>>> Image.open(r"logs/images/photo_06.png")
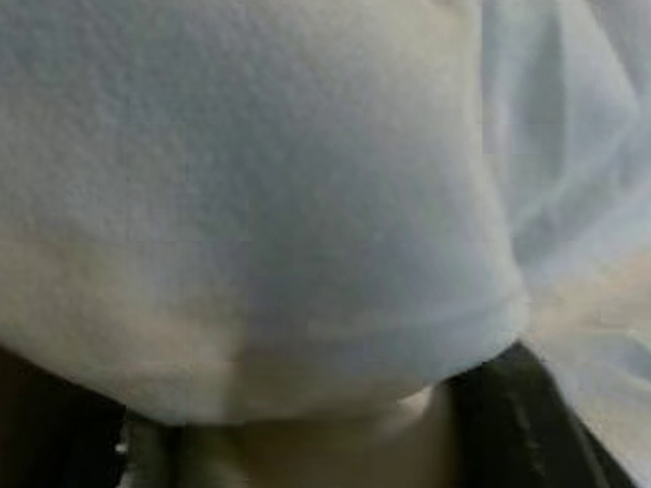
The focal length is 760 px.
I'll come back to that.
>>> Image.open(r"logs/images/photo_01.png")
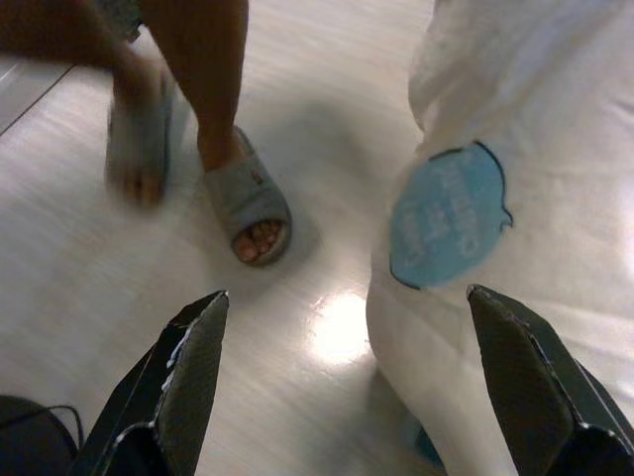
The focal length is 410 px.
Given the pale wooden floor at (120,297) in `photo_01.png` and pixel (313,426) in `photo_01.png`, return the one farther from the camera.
The farther one is the pale wooden floor at (120,297) in `photo_01.png`.

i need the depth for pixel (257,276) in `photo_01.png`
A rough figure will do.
63cm or so.

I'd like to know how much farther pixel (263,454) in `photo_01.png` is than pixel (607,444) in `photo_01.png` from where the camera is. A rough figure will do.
Roughly 45cm.

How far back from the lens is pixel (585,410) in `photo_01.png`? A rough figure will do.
Roughly 7cm from the viewpoint.

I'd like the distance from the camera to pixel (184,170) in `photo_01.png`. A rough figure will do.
Roughly 72cm.

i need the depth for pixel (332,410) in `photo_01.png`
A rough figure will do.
I'd estimate 53cm.

